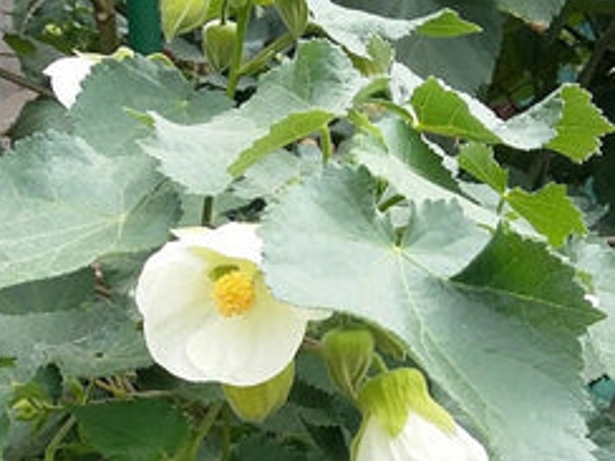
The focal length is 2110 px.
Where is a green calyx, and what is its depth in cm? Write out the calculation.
Location: (402, 401)
Edge pixels: (361, 389), (454, 421)
Size in pixels = √((454 − 361)² + (421 − 389)²) = 98 px
True size ≈ 3.1 cm
Distance from the camera = focal length × true size / size in pixels = 2110 × 3.1 / 98 = 66.7 cm
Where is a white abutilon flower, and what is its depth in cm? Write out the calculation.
Location: (215, 308)
Edge pixels: (167, 245), (270, 376)
Size in pixels = √((270 − 167)² + (376 − 245)²) = 167 px
True size ≈ 5.3 cm
Distance from the camera = focal length × true size / size in pixels = 2110 × 5.3 / 167 = 67.0 cm
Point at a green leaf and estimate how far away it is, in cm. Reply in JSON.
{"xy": [452, 316], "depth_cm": 61.2}
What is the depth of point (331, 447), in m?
0.77
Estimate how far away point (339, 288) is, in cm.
59.6
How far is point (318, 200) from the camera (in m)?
0.63
